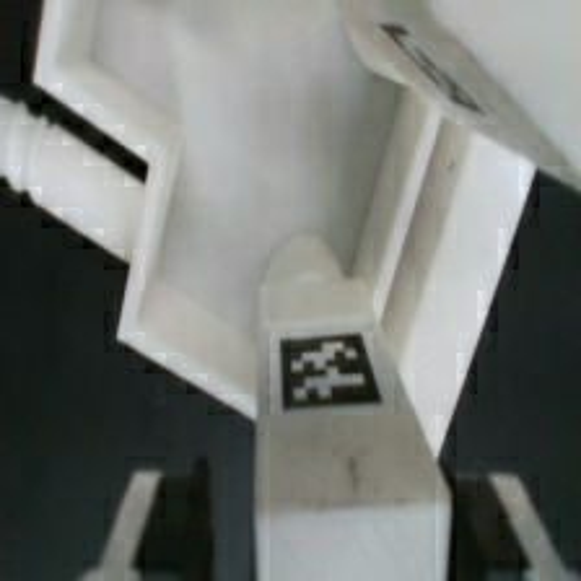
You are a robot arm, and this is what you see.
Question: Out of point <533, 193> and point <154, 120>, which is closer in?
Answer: point <154, 120>

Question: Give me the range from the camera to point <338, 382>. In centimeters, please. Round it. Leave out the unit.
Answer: 9

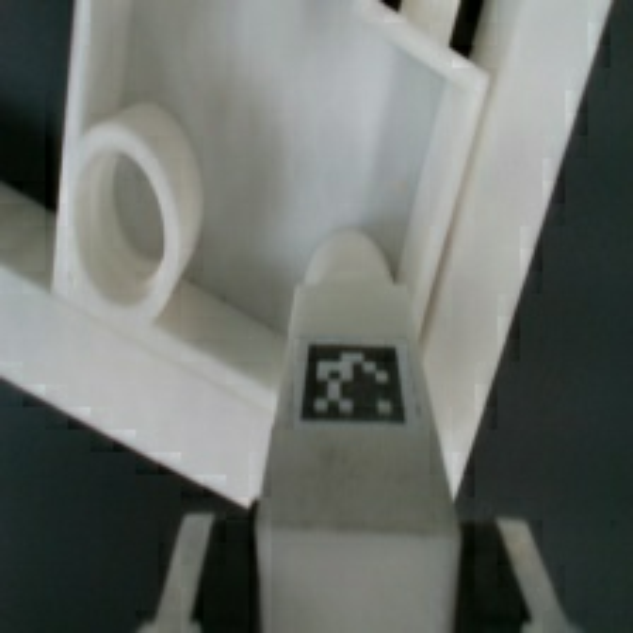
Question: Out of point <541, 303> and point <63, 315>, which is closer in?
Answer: point <63, 315>

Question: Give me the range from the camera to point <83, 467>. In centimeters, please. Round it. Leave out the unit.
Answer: 17

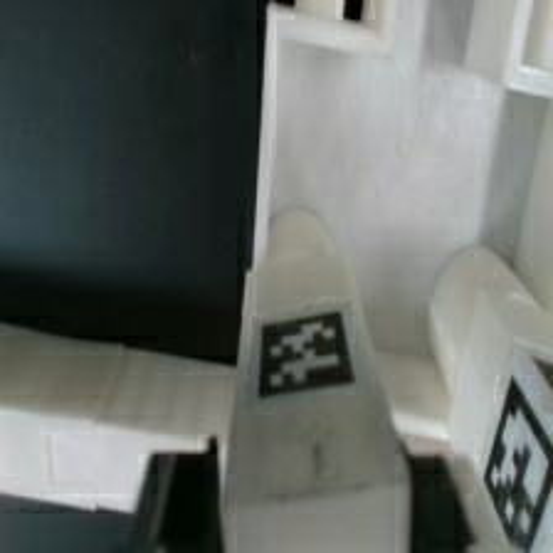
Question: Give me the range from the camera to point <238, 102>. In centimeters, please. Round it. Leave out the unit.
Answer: 14

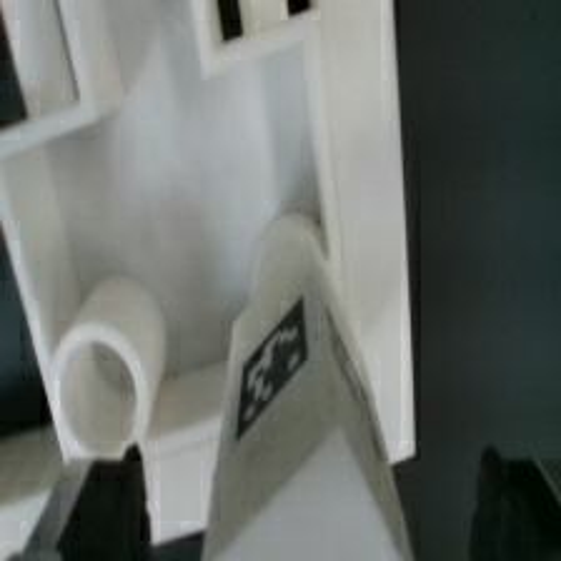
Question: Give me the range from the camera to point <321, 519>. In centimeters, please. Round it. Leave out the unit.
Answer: 7

